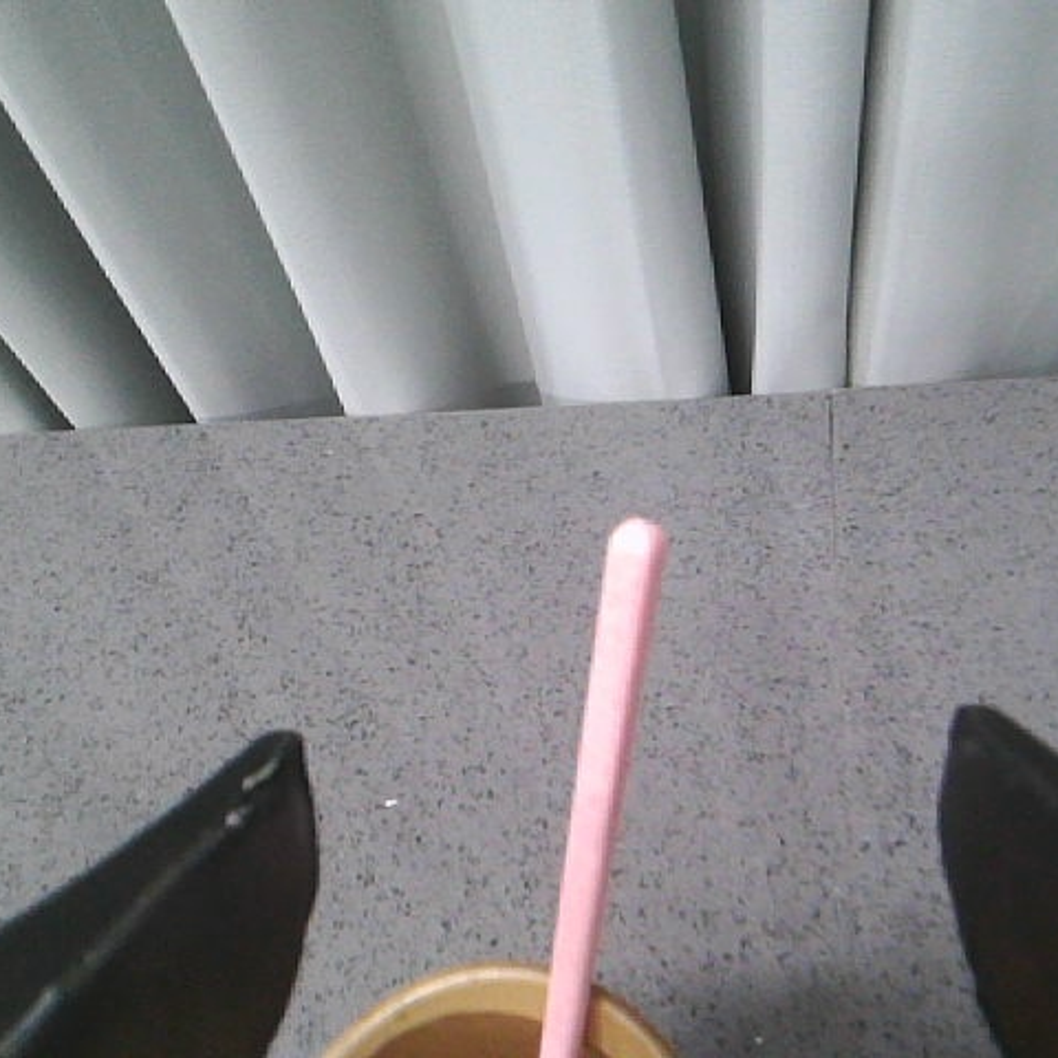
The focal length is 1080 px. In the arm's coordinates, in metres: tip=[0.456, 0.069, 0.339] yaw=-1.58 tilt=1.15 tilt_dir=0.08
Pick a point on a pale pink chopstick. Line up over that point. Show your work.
Pale pink chopstick: at (633, 571)
Where the gripper would land: below the picture
Offset right in the picture ≈ -0.003 m
Offset up in the picture ≈ 0.043 m
Picture right, in the arm's axes = (cos(yaw), sin(yaw)) = (cos(-1.58), sin(-1.58)) = (-0.009, -1.000)
Picture up, in the arm's axes = (-sin(yaw), cos(yaw)) = (1.000, -0.009)
Move = offset right × picture right + offset up × picture up = -0.003 × (-0.009, -1.000) + 0.043 × (1.000, -0.009) = (0.043, 0.003) m
Target = tip + move = (0.456, 0.069) + (0.043, 0.003) = (0.499, 0.072) m
Distance to move = √(0.043² + 0.003²) = 0.043 m
Lined up already (within 0.02 m)? 0.043 ≥ 0.02, so no
